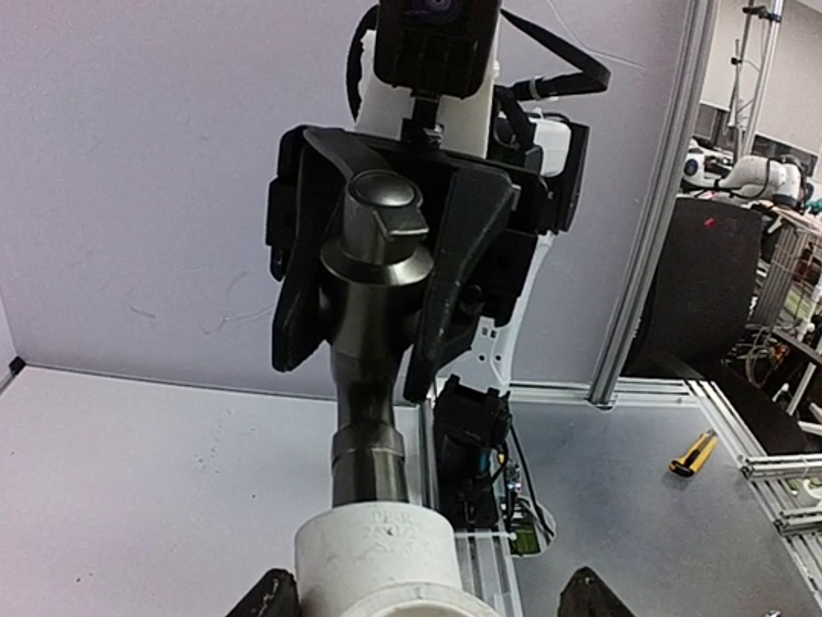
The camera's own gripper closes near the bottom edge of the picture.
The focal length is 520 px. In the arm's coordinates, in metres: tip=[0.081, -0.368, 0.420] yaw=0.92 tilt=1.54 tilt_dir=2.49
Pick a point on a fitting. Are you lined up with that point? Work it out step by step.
Fitting: pixel (381, 573)
Going straight down, the gripper lands at: (438, 590)
Error right in the image ≈ -0.011 m
Error up in the image ≈ -0.001 m
Image right, in the arm's axes = (cos(yaw), sin(yaw)) = (cos(0.92), sin(0.92)) = (0.606, 0.796)
Image up, in the arm's axes = (-sin(yaw), cos(yaw)) = (-0.796, 0.606)
Move = error right × image right + error up × image up = -0.011 × (0.606, 0.796) + (-0.001) × (-0.796, 0.606) = (-0.006, -0.009) m
New position = tip + move = (0.081, -0.368) + (-0.006, -0.009) = (0.075, -0.377) m
Length of the move = √((-0.006)² + (-0.009)²) = 0.011 m
Lined up (within 0.02 m)? 0.011 < 0.02, so yes
